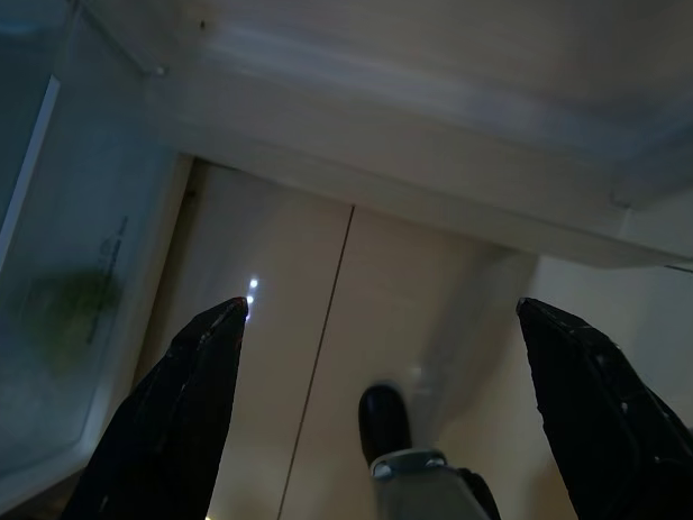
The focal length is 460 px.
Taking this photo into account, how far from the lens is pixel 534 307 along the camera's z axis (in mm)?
102

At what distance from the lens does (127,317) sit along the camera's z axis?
56.4cm

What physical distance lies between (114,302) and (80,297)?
0.172 feet

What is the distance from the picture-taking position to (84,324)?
50.7 cm

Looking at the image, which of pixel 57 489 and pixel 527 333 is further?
pixel 57 489

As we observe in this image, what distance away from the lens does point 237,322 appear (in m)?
0.10

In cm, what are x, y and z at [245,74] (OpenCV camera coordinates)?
(-8.6, -15.7, 38.8)

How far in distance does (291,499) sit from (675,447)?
0.69 m

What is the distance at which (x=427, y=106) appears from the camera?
15.68 inches

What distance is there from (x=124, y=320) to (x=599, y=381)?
0.58 m

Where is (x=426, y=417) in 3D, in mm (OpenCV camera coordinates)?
(115, 228, 660)

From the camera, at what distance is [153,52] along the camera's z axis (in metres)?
0.36

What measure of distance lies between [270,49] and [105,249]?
11.56 inches

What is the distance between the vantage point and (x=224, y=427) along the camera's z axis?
94 mm

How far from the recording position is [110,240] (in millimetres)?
517

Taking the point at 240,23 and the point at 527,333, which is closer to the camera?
the point at 527,333

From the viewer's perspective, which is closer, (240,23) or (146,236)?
(240,23)

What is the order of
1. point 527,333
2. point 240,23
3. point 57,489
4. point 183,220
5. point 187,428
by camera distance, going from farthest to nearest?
point 183,220 > point 57,489 > point 240,23 > point 527,333 > point 187,428

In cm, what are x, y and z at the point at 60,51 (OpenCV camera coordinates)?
(-20.7, -15.1, 33.2)

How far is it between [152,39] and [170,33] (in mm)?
16

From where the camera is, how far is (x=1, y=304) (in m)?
0.40

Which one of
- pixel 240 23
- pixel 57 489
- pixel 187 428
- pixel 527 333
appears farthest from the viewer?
pixel 57 489

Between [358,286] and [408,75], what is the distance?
352 mm
